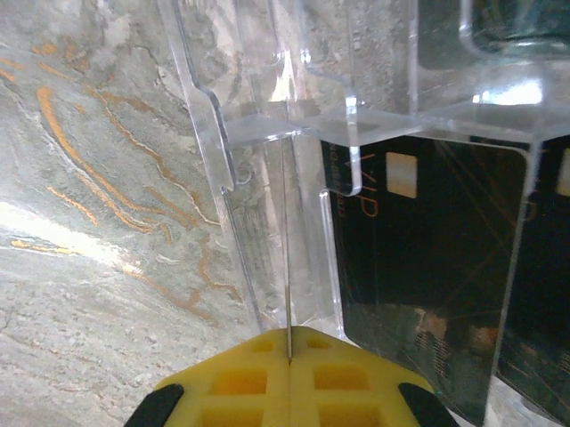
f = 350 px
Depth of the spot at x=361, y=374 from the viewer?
approx. 7.0 centimetres
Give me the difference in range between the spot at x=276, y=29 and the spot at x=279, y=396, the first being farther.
approx. 4.9 centimetres
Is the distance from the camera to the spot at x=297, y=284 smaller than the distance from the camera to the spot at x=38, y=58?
no
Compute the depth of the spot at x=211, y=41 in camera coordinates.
approx. 10.5 centimetres
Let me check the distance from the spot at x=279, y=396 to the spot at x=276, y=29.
approx. 10.2 centimetres
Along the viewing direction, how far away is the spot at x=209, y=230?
approx. 13.0 centimetres
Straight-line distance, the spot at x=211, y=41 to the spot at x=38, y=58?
approx. 4.7 centimetres
